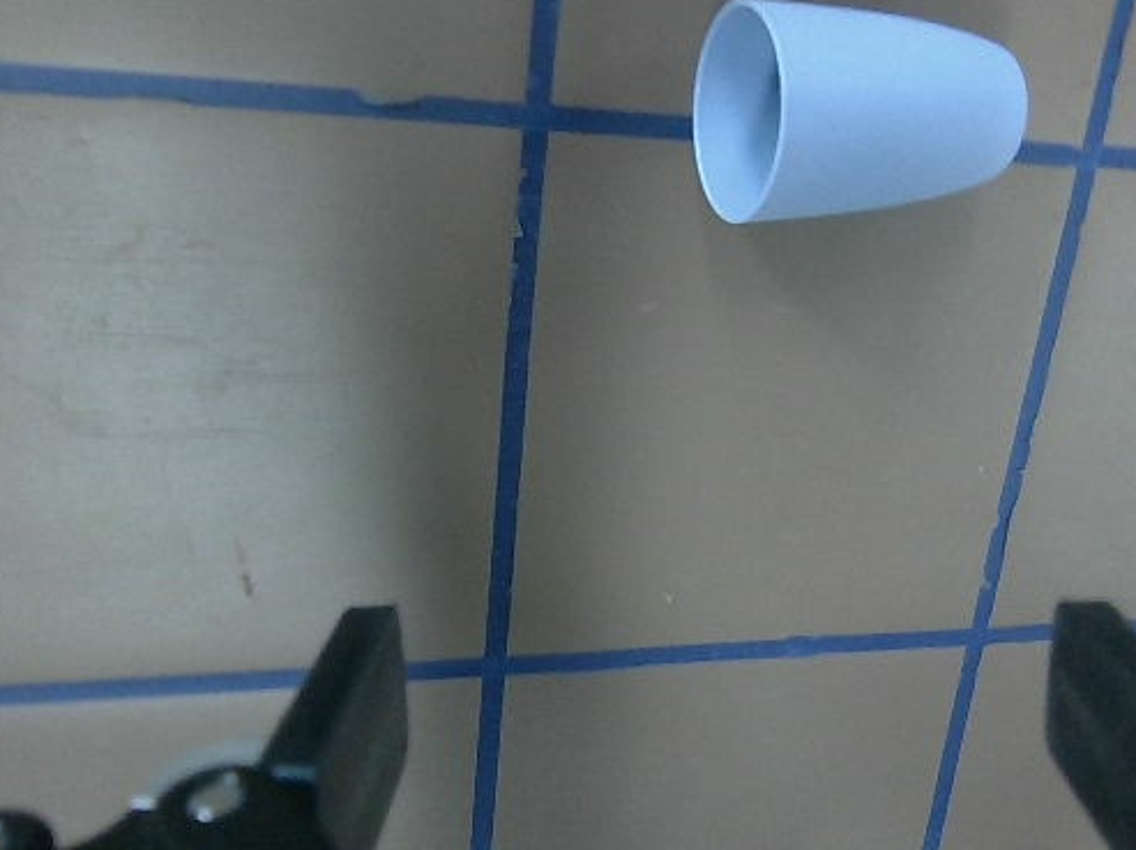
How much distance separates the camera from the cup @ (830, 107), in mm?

352

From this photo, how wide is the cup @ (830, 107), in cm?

7

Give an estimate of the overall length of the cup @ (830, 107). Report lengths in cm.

12

